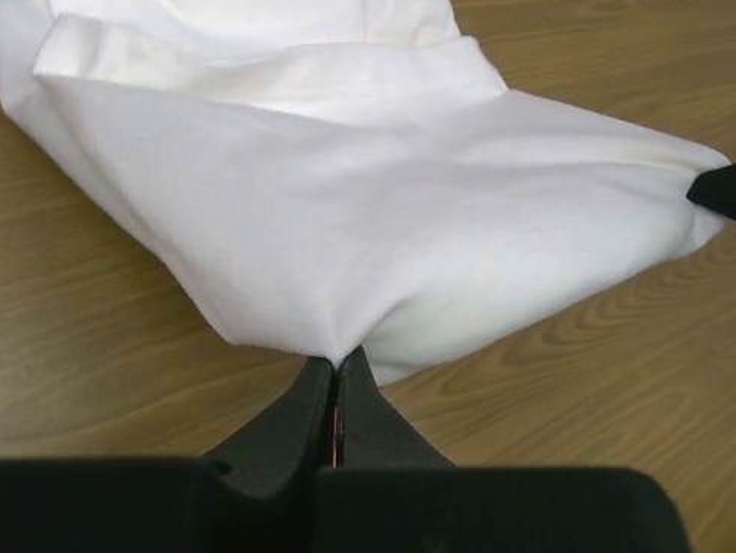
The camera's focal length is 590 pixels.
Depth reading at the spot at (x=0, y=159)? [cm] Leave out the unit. 25.1
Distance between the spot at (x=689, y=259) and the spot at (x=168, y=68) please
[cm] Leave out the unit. 37.9
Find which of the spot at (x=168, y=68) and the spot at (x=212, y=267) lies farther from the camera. spot at (x=168, y=68)
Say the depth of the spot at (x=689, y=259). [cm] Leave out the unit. 43.7
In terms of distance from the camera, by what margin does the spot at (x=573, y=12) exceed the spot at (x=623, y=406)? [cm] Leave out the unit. 7.0
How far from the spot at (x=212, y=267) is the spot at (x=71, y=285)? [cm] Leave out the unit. 12.6
